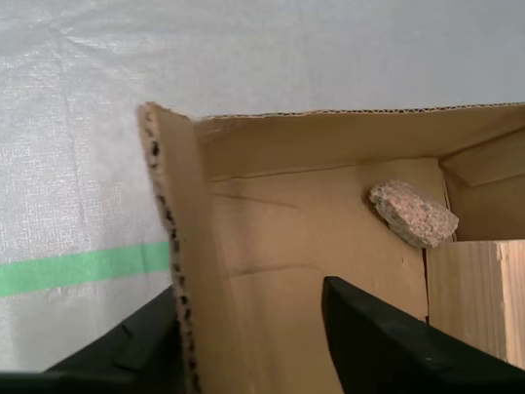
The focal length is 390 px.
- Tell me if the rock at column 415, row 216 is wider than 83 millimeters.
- No.
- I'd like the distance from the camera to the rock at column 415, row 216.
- 27.2 centimeters.
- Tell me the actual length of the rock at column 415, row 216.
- 6.5 centimeters.
